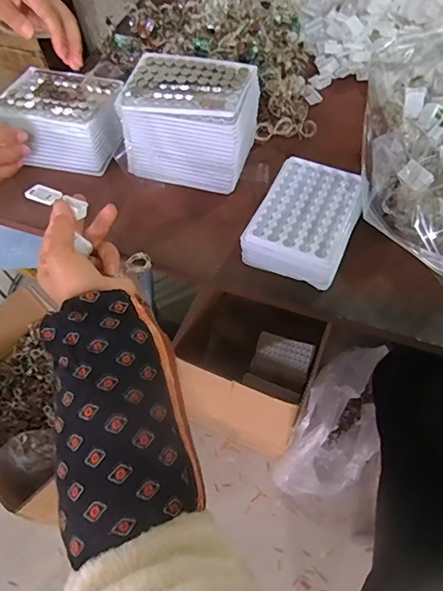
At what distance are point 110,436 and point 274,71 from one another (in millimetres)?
488

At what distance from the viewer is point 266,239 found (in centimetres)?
42.3

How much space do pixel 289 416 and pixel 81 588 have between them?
583 millimetres

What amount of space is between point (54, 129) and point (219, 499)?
0.863m

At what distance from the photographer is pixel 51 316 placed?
353 mm

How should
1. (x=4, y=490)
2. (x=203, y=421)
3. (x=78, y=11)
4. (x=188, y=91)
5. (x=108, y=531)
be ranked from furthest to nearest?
1. (x=78, y=11)
2. (x=203, y=421)
3. (x=4, y=490)
4. (x=188, y=91)
5. (x=108, y=531)

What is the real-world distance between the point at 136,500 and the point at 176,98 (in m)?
0.364

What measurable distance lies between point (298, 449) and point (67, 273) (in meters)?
0.680

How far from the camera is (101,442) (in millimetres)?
298

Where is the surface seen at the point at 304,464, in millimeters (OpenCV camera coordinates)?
(169, 344, 892)

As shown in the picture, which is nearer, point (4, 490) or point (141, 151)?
point (141, 151)

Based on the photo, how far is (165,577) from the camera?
0.806ft

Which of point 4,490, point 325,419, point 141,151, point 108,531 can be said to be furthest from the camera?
point 325,419

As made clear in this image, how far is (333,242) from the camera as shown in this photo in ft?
1.373

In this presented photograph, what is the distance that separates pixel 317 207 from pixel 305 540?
2.642ft

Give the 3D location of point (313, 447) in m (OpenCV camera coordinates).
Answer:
(0.185, 0.306, 0.879)

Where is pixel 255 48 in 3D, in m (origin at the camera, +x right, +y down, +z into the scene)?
(0.043, -0.309, 0.549)

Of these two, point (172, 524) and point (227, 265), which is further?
point (227, 265)

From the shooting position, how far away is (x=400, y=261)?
1.404 feet

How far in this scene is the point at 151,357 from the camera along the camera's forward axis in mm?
348

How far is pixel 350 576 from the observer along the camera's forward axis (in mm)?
906

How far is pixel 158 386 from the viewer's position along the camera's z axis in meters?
0.338

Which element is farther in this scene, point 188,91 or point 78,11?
point 78,11
